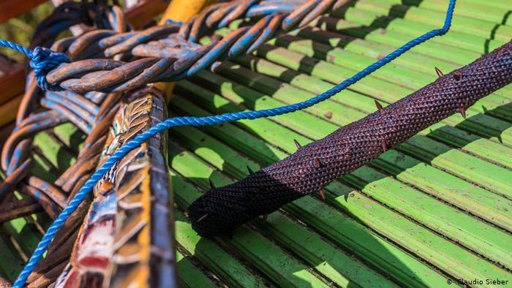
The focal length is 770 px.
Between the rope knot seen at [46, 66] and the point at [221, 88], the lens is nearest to the rope knot seen at [46, 66].
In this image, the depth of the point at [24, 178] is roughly 634 millimetres.
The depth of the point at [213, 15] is 694 millimetres.
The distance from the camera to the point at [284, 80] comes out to 707 millimetres.
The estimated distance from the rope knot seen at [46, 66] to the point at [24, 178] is 105 millimetres.
